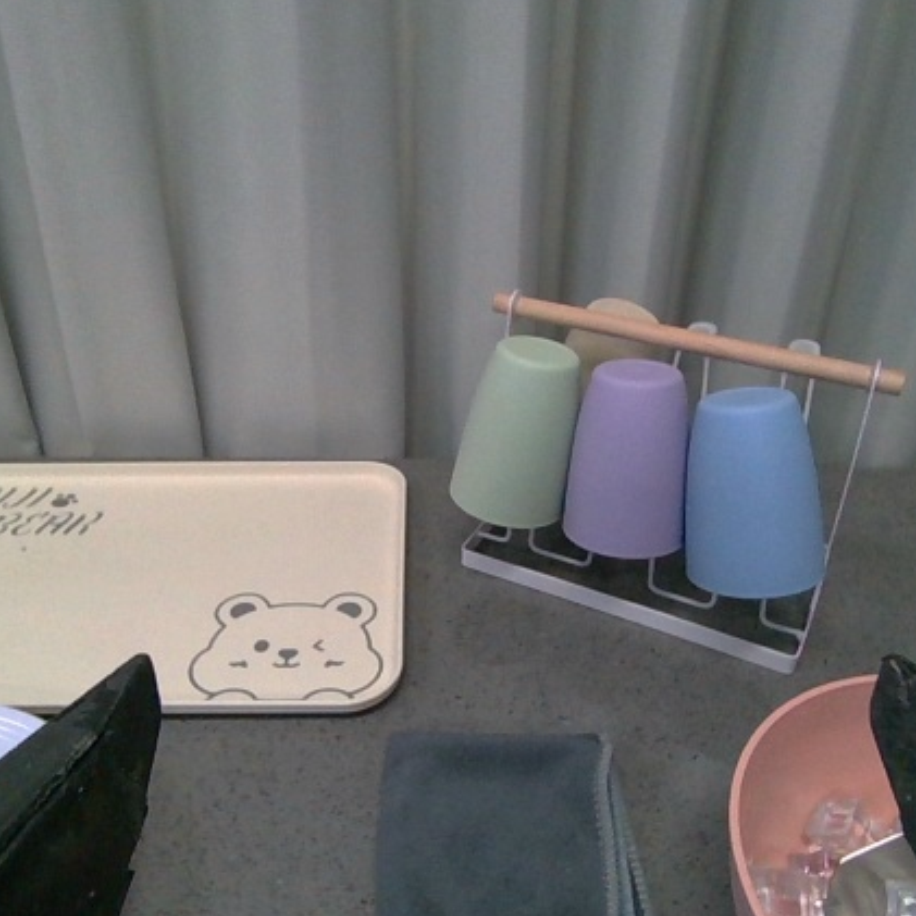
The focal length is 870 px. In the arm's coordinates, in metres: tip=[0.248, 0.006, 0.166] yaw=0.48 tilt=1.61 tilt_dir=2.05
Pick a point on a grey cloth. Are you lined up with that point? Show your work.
Grey cloth: at (510, 875)
Going straight down, the gripper lands: below the picture
Error right in the picture ≈ 0.024 m
Error up in the picture ≈ 0.185 m
Picture right, in the arm's axes = (cos(yaw), sin(yaw)) = (cos(0.48), sin(0.48)) = (0.887, 0.462)
Picture up, in the arm's axes = (-sin(yaw), cos(yaw)) = (-0.462, 0.887)
Move = error right × picture right + error up × picture up = 0.024 × (0.887, 0.462) + 0.185 × (-0.462, 0.887) = (-0.064, 0.175) m
Goal = tip + move = (0.248, 0.006) + (-0.064, 0.175) = (0.184, 0.181) m
Distance to move = √((-0.064)² + 0.175²) = 0.186 m
Lined up (within 0.02 m)? 0.186 ≥ 0.02, so no
